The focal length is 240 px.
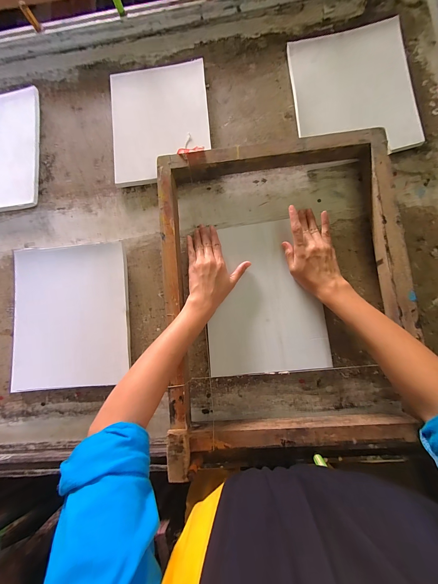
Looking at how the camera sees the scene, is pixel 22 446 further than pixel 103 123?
No

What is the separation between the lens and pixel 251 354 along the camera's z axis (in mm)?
415

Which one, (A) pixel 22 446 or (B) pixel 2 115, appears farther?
(B) pixel 2 115

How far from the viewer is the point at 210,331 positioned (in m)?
0.43

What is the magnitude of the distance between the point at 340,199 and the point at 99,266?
479mm

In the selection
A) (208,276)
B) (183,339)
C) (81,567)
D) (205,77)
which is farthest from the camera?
(205,77)

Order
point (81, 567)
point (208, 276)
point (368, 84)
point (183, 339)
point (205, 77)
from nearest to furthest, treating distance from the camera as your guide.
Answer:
point (81, 567)
point (183, 339)
point (208, 276)
point (368, 84)
point (205, 77)

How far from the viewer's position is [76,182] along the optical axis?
19.85 inches

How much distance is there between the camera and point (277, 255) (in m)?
0.43

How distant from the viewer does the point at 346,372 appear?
407mm

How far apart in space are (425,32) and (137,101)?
58.3 centimetres

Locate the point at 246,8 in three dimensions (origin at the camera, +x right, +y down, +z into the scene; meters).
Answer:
(0.058, -0.601, 0.499)

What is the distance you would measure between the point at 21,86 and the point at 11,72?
0.08m

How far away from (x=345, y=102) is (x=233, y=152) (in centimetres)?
24.3

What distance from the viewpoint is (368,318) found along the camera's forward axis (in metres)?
0.33

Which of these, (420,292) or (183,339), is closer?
(183,339)

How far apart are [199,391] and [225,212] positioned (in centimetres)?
34.2

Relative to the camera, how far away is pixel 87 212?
1.619 feet

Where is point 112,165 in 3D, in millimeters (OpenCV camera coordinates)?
(-226, -268, 499)

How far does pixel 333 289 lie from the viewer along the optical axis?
0.37m

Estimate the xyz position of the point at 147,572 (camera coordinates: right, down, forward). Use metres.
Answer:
(-0.053, 0.211, 0.177)

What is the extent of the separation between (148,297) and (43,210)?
1.001 feet

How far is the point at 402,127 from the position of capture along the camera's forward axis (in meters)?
0.43
